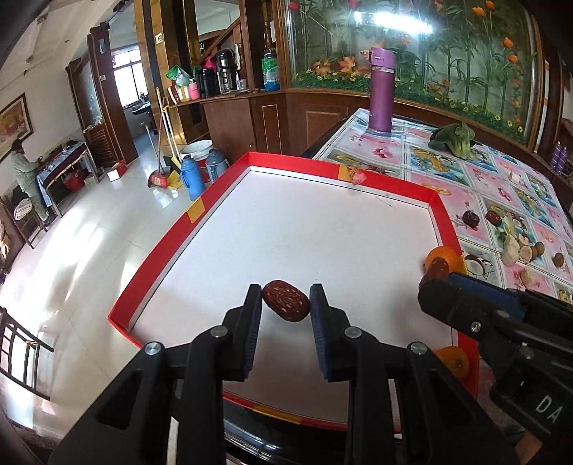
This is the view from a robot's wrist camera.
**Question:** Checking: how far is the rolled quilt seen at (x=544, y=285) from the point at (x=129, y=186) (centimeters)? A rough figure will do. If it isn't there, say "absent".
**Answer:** absent

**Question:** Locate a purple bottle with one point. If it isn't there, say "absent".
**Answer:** (x=381, y=89)

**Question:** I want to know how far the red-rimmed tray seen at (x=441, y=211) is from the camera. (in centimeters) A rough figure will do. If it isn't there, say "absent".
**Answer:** 21

